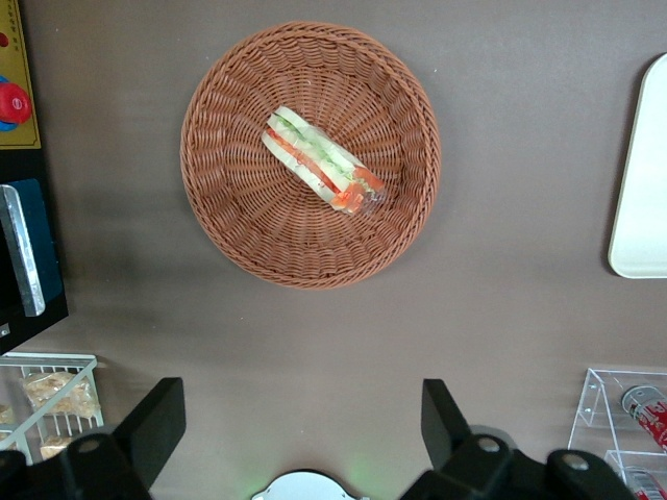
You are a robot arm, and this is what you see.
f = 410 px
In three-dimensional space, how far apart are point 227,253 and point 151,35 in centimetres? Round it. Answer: 27 centimetres
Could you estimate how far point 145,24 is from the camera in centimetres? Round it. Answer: 47 centimetres
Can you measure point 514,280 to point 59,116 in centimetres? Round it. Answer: 62 centimetres
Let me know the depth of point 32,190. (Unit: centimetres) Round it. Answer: 48 centimetres
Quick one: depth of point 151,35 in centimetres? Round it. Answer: 47 centimetres
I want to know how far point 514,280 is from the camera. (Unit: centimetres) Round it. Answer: 54 centimetres
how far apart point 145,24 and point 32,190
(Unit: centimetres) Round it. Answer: 24 centimetres
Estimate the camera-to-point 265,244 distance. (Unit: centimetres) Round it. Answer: 52 centimetres
